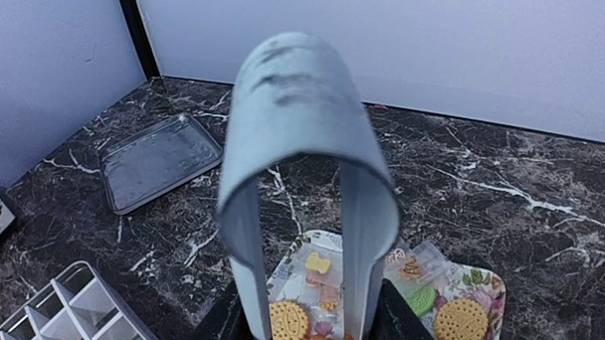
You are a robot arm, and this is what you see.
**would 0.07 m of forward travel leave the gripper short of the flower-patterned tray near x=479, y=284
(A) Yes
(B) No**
A

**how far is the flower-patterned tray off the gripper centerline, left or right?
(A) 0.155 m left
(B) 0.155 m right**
B

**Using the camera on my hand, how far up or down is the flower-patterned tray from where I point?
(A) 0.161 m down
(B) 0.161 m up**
A

